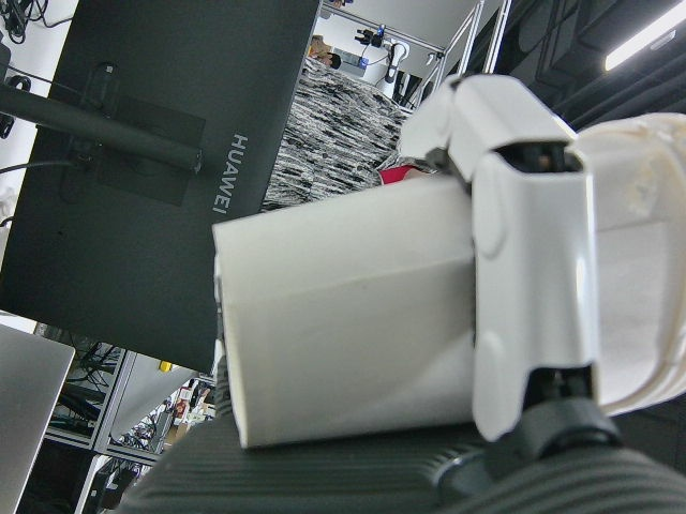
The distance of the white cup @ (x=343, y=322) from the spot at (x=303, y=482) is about 3.0cm.
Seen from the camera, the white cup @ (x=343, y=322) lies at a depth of 9.6cm.
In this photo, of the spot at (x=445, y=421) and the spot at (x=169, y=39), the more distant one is the spot at (x=169, y=39).
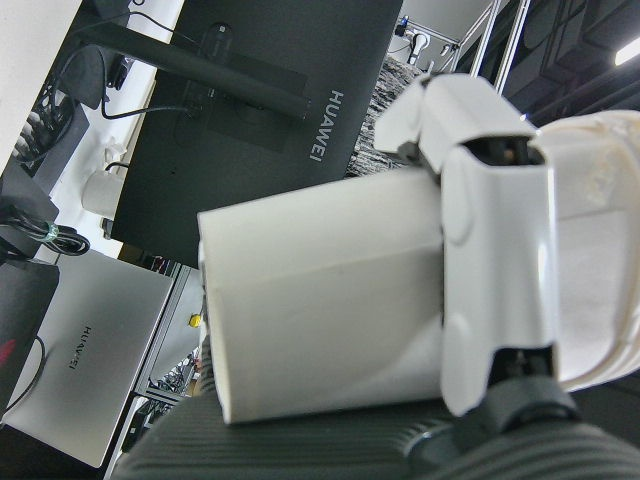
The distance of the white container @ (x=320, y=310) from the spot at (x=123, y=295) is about 76.6cm.
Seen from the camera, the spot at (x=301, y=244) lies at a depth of 9.6cm.
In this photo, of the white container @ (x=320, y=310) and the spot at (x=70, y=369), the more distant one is the spot at (x=70, y=369).
